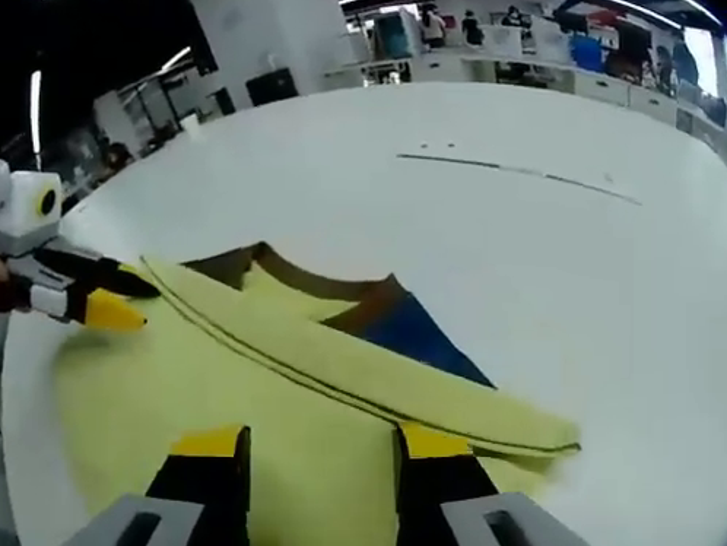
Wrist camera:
- What is the distance between the blue panel at [424, 337] and the yellow garment at [152, 396], measured point to point in cm? Return JSON.
- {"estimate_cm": 17.0}
- What is the distance between the surface at [120, 98] and the surface at [378, 63], measured point to point in cm? Return JSON.
- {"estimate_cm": 637.8}
- What is the distance between the surface at [479, 429] and the surface at [184, 143], measured point to point in cm? Return JSON.
- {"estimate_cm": 125.0}
- What is the distance between the surface at [129, 459] and the surface at [348, 330], measured point to point in cm? Return JSON.
- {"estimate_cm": 15.6}
- I want to know how far the yellow garment at [152, 396] is from the camera. Use cm. Return JSON.
- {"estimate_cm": 15.1}
- How far away does the surface at [184, 143] sit from the point where this was shot in cm? Return JSON.
- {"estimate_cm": 96.3}
- Please report the distance between the lens and the blue panel at [424, 337]. Use cm. Return JSON.
- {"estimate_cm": 15.3}
- How far away does the surface at [348, 330] sit from the point where this was shot in cm? Return JSON.
- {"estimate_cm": 16.5}
